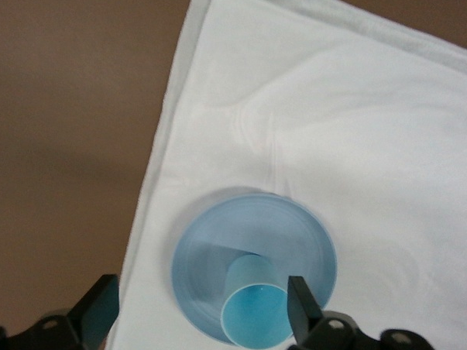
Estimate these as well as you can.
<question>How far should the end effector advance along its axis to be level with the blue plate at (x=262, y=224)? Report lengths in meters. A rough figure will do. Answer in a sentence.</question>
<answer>Counting only the direction the gripper points, the blue plate at (x=262, y=224) is ahead of the jaw tips by 0.20 m.</answer>
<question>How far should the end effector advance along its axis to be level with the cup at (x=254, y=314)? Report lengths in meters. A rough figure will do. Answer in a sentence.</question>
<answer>Counting only the direction the gripper points, the cup at (x=254, y=314) is ahead of the jaw tips by 0.17 m.</answer>
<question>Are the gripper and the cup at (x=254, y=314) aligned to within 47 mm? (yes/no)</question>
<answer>No.</answer>
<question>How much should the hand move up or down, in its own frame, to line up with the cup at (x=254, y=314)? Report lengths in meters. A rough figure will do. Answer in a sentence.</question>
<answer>The up/down move of the end effector in its own frame that lines it up with the cup at (x=254, y=314) is 0.11 m down.</answer>
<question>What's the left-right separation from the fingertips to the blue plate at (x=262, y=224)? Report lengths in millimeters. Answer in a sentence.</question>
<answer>Measured sideways from the fingers, the position of the blue plate at (x=262, y=224) is 60 mm right.</answer>
